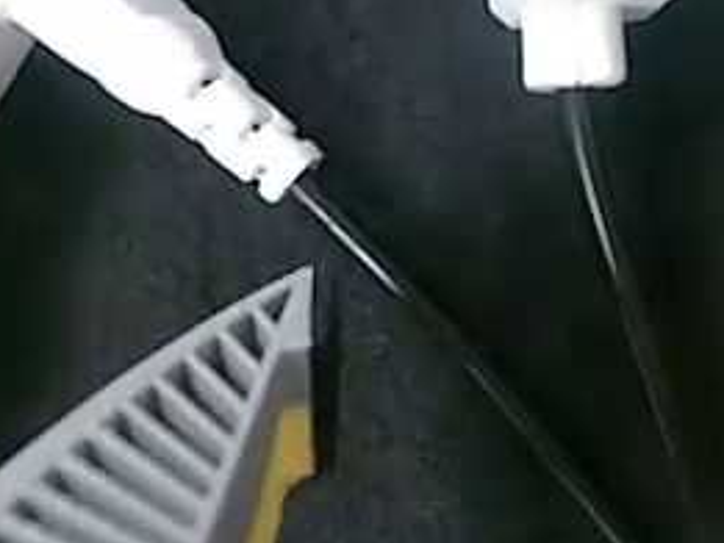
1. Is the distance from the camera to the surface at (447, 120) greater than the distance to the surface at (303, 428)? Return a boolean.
True
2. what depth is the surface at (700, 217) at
0.130 m
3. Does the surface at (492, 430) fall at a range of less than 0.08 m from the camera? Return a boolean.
False
